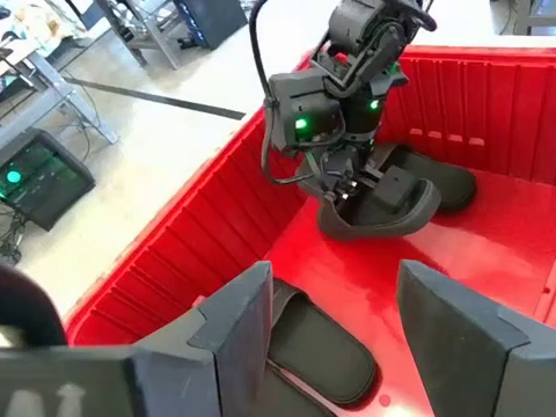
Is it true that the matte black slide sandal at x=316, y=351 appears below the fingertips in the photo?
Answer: yes
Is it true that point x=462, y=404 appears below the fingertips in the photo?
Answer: yes
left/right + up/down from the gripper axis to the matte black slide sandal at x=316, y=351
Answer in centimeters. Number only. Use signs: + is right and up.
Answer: (1, -28)
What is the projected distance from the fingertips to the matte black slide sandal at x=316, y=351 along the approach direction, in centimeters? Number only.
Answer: 30
